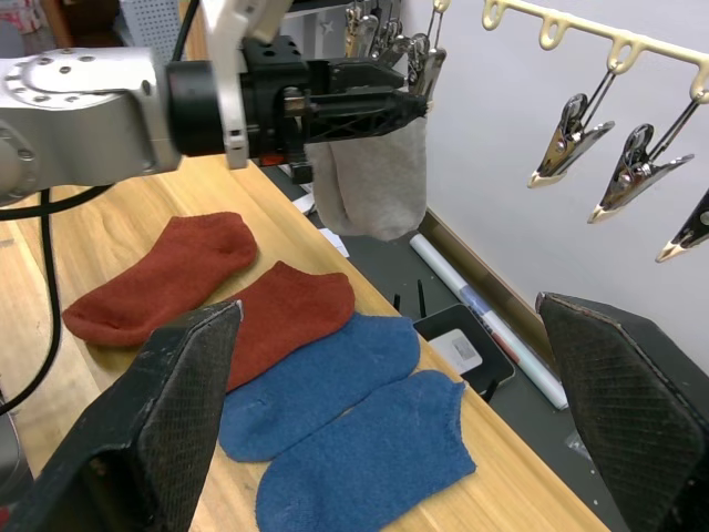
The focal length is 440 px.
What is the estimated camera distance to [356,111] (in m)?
0.226

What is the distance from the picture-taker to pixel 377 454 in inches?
11.96

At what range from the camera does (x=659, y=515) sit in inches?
2.54

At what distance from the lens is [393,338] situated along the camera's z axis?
0.366 meters

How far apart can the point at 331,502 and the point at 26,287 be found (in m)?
0.304

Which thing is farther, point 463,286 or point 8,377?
point 463,286

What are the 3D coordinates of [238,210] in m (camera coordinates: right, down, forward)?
(-0.122, -0.059, 0.447)

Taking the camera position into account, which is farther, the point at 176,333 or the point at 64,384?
the point at 64,384

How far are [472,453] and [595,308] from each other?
0.271 m

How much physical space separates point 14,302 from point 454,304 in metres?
0.975

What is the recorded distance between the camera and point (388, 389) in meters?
0.333

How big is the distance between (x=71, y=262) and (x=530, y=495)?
41.9 cm

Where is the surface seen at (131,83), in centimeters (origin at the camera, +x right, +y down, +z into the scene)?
(-10.2, -8.3, 19.2)

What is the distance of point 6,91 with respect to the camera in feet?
0.595

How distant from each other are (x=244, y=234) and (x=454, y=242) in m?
0.924

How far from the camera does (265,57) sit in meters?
0.212

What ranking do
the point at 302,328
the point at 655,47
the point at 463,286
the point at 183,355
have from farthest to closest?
the point at 463,286
the point at 302,328
the point at 655,47
the point at 183,355

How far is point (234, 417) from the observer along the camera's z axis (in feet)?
1.000

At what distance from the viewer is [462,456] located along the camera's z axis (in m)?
0.312

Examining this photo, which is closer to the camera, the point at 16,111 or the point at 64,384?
the point at 16,111

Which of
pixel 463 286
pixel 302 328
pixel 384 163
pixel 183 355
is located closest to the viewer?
pixel 183 355

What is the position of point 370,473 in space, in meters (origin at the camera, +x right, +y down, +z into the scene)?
(0.009, 0.141, 0.295)

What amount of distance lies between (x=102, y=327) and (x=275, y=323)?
13.1cm
